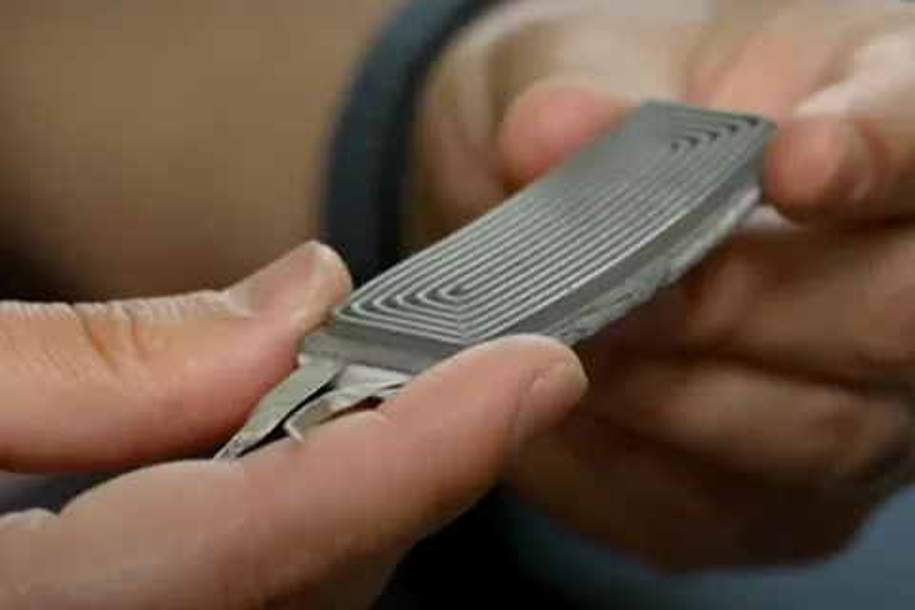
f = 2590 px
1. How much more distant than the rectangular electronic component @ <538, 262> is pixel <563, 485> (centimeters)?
10.1
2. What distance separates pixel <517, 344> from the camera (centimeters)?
25.2
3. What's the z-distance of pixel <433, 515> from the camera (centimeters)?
24.7
